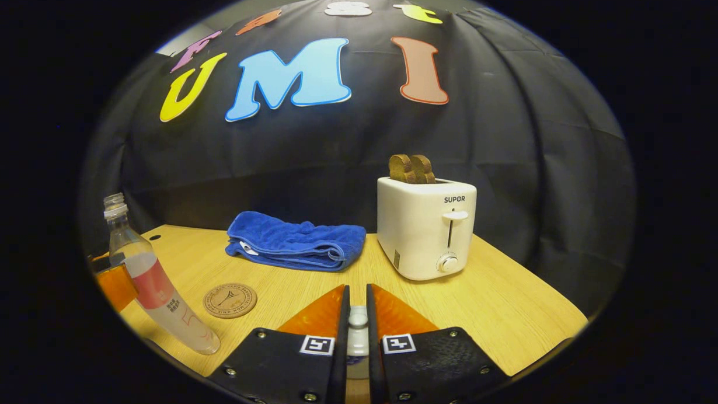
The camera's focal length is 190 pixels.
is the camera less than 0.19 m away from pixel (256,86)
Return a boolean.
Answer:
false
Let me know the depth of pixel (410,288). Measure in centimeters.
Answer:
24.1 cm
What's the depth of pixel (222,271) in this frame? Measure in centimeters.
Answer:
26.1 cm
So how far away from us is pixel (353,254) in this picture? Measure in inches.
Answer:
12.5 in
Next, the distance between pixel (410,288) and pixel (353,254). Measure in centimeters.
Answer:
12.2 cm
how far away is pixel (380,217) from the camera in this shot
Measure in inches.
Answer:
15.5 in
